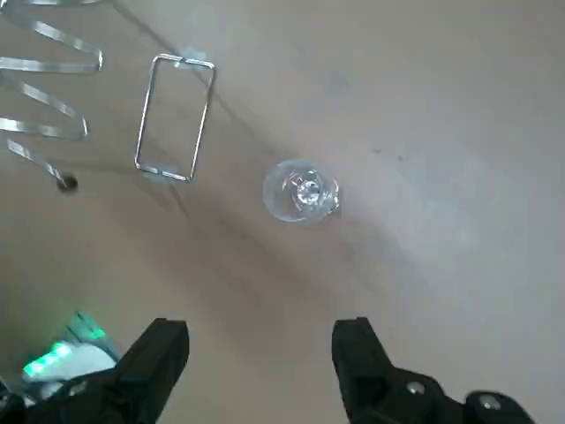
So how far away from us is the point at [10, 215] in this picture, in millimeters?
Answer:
695mm
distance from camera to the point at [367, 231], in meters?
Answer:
0.527m
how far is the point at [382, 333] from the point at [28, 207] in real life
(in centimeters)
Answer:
71.6cm
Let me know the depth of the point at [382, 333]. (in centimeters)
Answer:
53.1cm
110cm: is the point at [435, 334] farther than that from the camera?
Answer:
nope
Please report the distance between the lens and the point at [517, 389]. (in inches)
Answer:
19.3in
